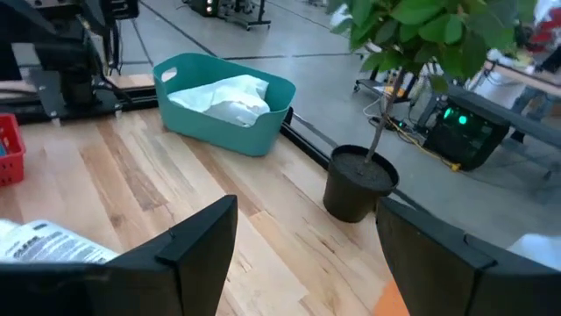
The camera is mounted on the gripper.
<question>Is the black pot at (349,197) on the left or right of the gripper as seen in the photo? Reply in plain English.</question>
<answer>Aligning the TCP with the black pot at (349,197) requires a shift to the right.</answer>
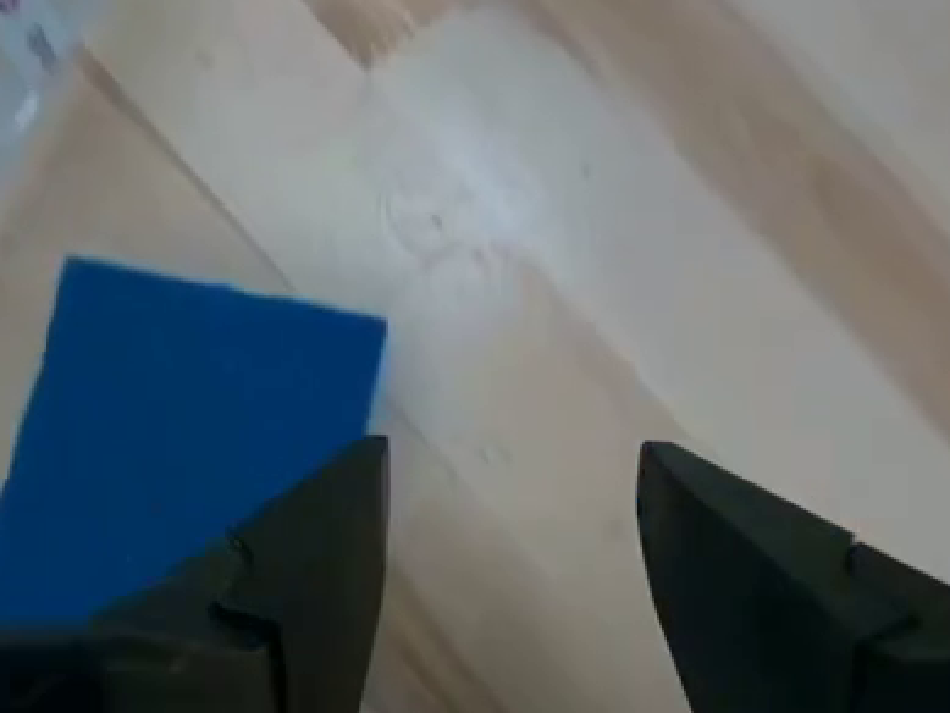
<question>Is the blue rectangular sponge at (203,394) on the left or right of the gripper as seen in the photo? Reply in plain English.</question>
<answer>Aligning the TCP with the blue rectangular sponge at (203,394) requires a shift to the left.</answer>
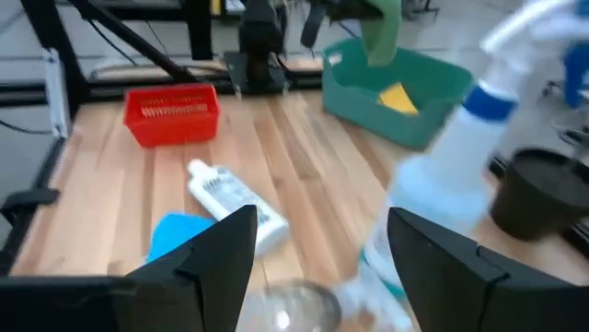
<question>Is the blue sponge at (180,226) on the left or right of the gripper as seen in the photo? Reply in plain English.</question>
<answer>Aligning the TCP with the blue sponge at (180,226) requires a shift to the left.</answer>
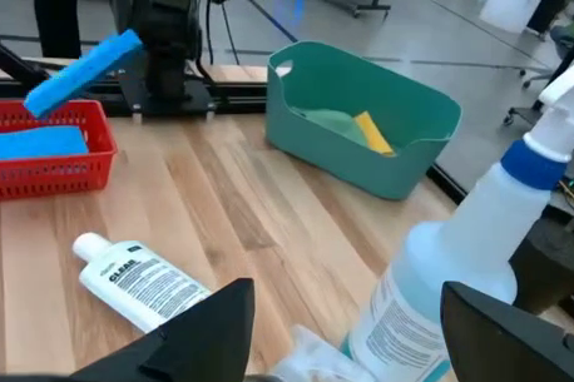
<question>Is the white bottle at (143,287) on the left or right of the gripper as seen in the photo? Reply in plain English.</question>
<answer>Aligning the TCP with the white bottle at (143,287) requires a shift to the left.</answer>
